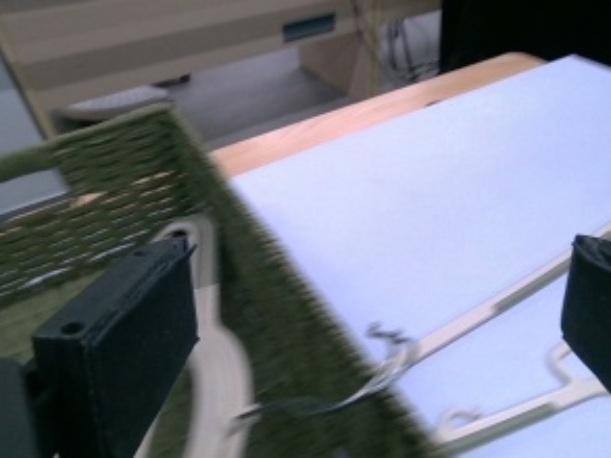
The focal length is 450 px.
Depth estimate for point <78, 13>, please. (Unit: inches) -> I'd estimate 48.6 in.
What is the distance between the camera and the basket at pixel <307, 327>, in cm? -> I'd say 21.6 cm.
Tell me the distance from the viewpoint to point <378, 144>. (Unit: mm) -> It's about 512 mm away.
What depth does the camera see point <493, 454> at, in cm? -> Around 25.0 cm.
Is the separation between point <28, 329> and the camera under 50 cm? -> yes
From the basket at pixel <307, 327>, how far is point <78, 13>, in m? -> It comes to 1.334 m.
